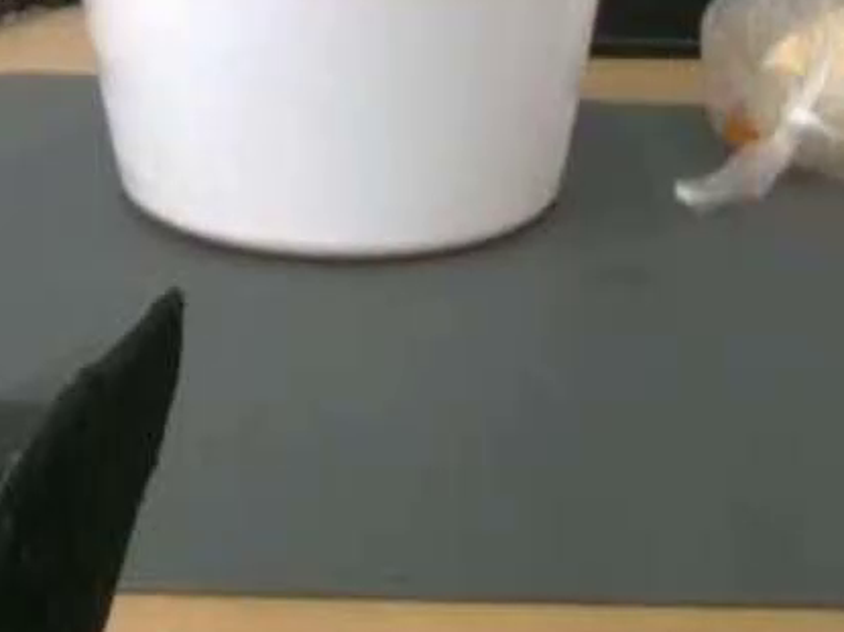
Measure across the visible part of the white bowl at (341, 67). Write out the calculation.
Physical size ≈ 18.4 cm
Endpoints: (99, 66), (579, 69)
Apparent size = √((579 − 99)² + (69 − 66)²) = 480 px
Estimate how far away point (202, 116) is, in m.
0.356
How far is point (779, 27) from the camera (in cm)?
47.8
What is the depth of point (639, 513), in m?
0.261
